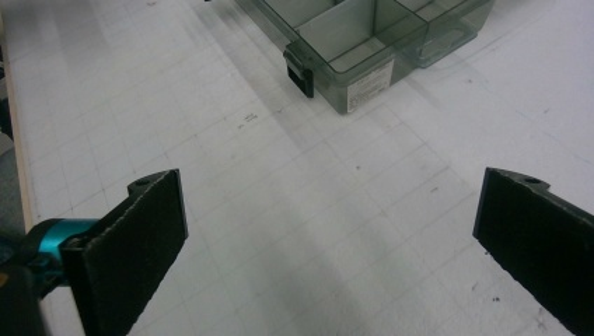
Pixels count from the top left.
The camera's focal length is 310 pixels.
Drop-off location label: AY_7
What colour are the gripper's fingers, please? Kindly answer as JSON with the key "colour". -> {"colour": "black"}
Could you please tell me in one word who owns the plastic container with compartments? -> Unknown
Find the depth of the spot at pixel [299, 83]. -> The spot at pixel [299, 83] has a depth from the camera of 8.2 in.
Along the viewing direction, how far away is the spot at pixel [25, 67]? -> From the lens, the spot at pixel [25, 67] is about 11.1 in away.
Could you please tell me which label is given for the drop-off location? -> It is AY_7.
In this picture, how far from the camera is the spot at pixel [262, 203]? -> Looking through the camera, the spot at pixel [262, 203] is about 7.3 in away.
Report the point-to-point distance between the spot at pixel [262, 203] and the box @ [364, 42]. -> Straight-line distance, the spot at pixel [262, 203] to the box @ [364, 42]: 5.7 in.
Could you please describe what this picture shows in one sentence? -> A robot gripper with two black fingers is held over a white surface marked with faint grid lines, with a translucent grey compartment box near the top.
